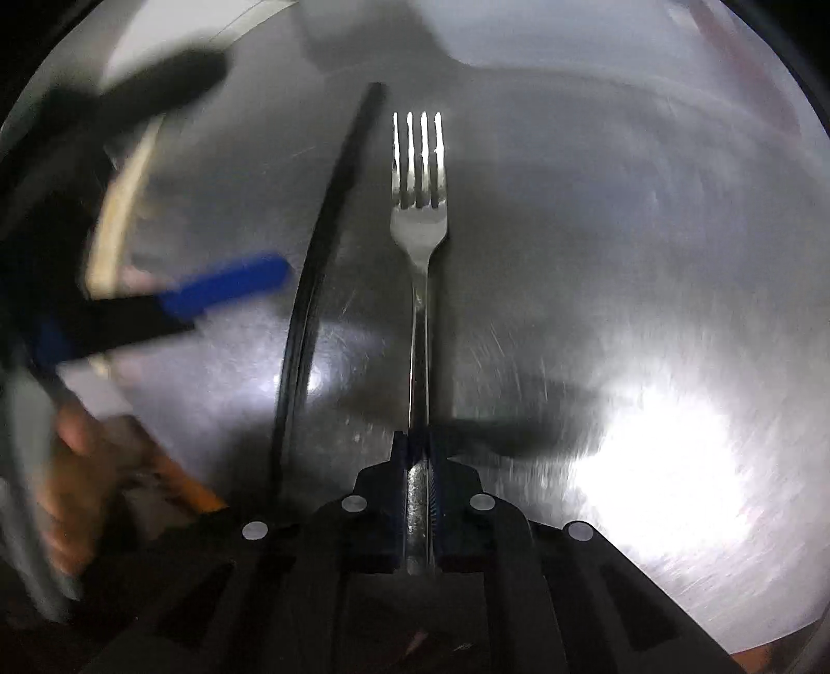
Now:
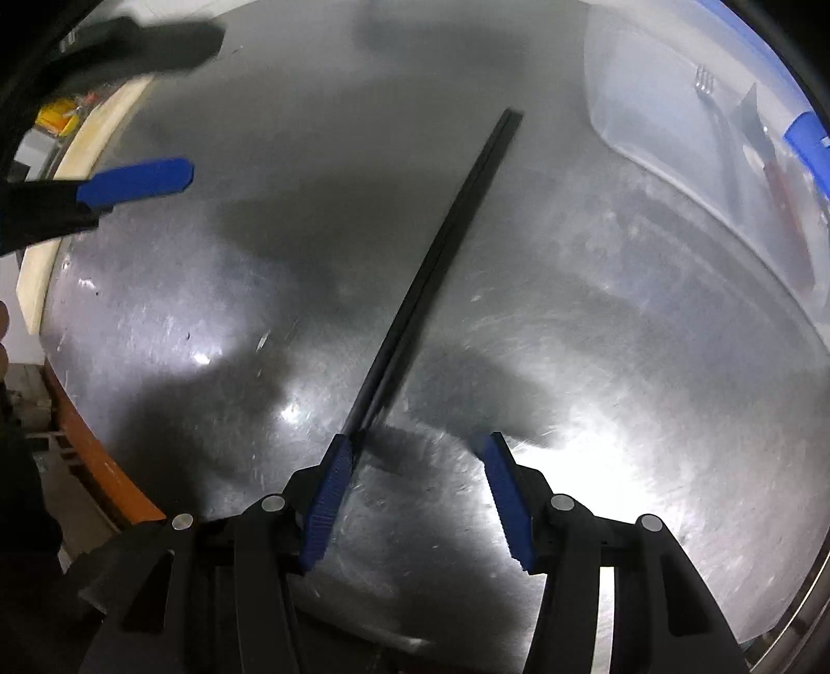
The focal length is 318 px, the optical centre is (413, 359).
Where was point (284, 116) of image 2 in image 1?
[244, 151]
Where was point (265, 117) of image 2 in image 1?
[232, 157]
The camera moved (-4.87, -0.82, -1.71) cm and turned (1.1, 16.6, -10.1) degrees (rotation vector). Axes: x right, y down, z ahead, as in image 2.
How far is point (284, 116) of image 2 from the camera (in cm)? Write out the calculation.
Same point in image 1: (244, 151)
Lens distortion: too large to triangulate
Depth by eye ≈ 14.4 cm
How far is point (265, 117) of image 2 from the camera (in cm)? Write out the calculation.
Same point in image 1: (232, 157)
Lens distortion: too large to triangulate
Depth by eye ≈ 14.6 cm
